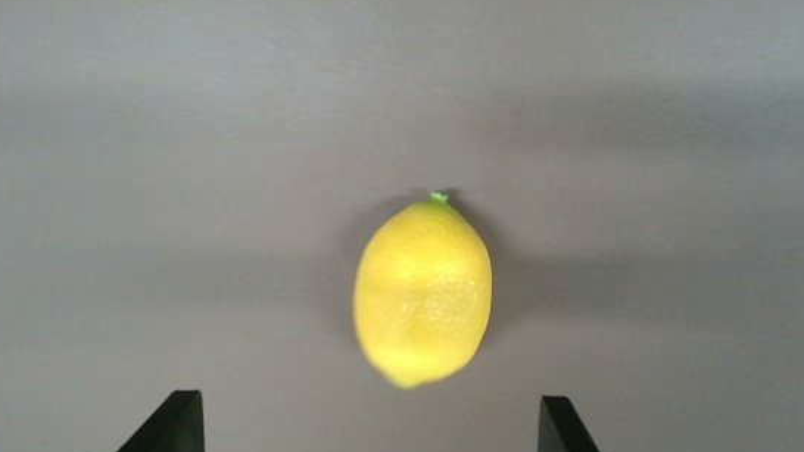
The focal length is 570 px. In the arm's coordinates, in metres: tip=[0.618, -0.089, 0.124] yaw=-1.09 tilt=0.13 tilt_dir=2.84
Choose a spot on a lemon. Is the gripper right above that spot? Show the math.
Lemon: at (424, 268)
Where the gripper would land: (399, 325)
Error right in the image ≈ 0.010 m
Error up in the image ≈ 0.024 m
Image right, in the arm's axes = (cos(yaw), sin(yaw)) = (cos(-1.09), sin(-1.09)) = (0.462, -0.887)
Image up, in the arm's axes = (-sin(yaw), cos(yaw)) = (0.887, 0.462)
Move = error right × image right + error up × image up = 0.010 × (0.462, -0.887) + 0.024 × (0.887, 0.462) = (0.026, 0.002) m
New position = tip + move = (0.618, -0.089) + (0.026, 0.002) = (0.644, -0.087) m
Distance to move = √(0.026² + 0.002²) = 0.026 m
Lined up (within 0.02 m)? 0.026 ≥ 0.02, so no
